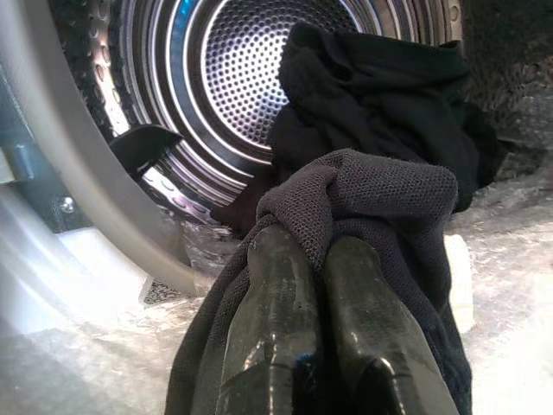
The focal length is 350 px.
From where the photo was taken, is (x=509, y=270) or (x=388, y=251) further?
(x=509, y=270)

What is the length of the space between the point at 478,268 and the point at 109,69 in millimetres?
600

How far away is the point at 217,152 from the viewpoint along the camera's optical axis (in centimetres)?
68.8

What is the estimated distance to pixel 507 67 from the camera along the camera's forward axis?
443 mm

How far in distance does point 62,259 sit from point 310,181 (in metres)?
0.171

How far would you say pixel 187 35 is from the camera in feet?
2.087

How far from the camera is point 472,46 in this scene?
561 millimetres

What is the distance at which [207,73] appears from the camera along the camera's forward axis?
666mm

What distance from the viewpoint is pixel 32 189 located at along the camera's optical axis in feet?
0.606

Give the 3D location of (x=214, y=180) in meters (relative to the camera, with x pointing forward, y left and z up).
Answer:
(0.684, 0.124, 0.056)

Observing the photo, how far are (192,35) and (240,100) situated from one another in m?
0.145

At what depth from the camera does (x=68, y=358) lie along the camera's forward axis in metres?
0.179

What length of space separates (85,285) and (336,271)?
176mm

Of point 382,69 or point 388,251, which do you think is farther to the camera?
point 382,69

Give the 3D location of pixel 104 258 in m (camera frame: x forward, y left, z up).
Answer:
(0.197, 0.098, -0.028)

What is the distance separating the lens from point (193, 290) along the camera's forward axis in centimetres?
20.5

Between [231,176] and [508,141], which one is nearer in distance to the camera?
[508,141]

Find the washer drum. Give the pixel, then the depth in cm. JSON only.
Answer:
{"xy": [250, 77], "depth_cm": 67.6}
